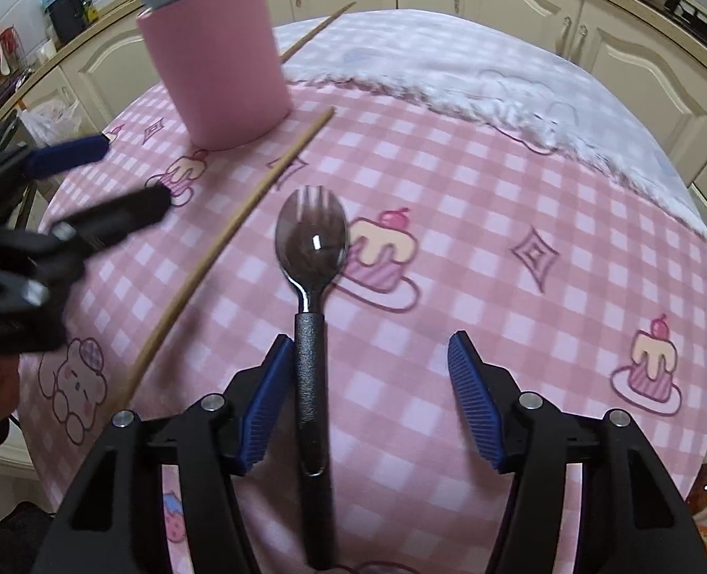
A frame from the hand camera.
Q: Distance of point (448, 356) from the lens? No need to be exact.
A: about 12 centimeters
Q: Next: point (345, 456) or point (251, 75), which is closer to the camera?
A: point (345, 456)
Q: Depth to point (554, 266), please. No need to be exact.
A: about 13 centimeters
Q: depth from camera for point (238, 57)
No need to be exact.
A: about 14 centimeters
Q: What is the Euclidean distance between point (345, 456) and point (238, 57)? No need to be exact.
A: about 20 centimeters
